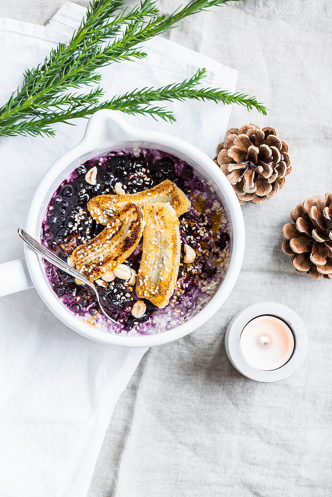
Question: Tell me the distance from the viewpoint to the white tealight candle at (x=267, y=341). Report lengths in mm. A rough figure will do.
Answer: approximately 439mm

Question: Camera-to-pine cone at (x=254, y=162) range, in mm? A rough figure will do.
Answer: approximately 426mm

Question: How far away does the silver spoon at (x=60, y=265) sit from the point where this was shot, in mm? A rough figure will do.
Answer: approximately 388mm

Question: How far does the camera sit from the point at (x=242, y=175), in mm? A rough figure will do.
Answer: approximately 425mm

